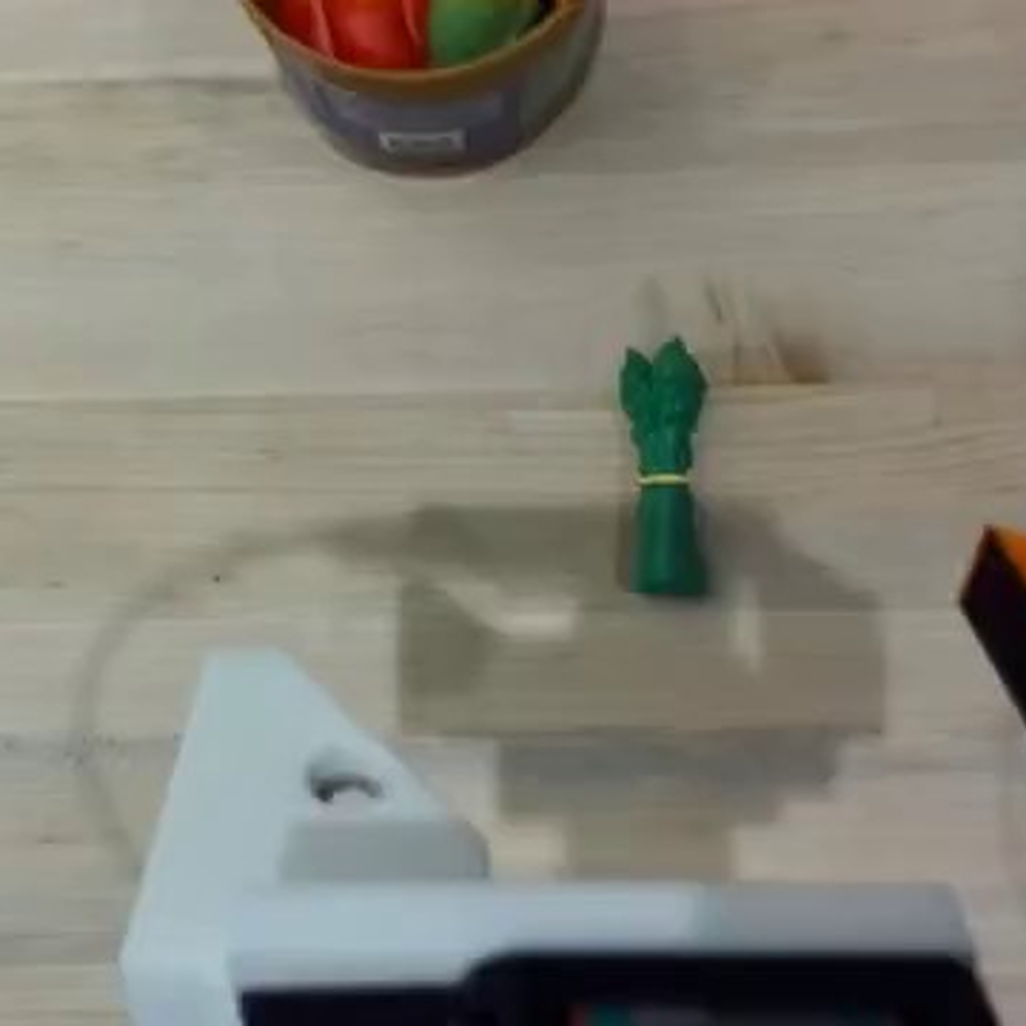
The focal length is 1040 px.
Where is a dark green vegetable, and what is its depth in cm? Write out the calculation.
Location: (659, 468)
Endpoints: (661, 343), (668, 597)
Span in pixels = sqrt((668 - 661)^2 + (597 - 343)^2) = 254 px
True span: about 9.7 cm
Distance = focal length * true span / span in pixels = 1040 * 9.7 / 254 = 39.7 cm
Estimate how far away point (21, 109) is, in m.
0.442
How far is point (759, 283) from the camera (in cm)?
42.3
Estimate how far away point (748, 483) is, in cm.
41.7
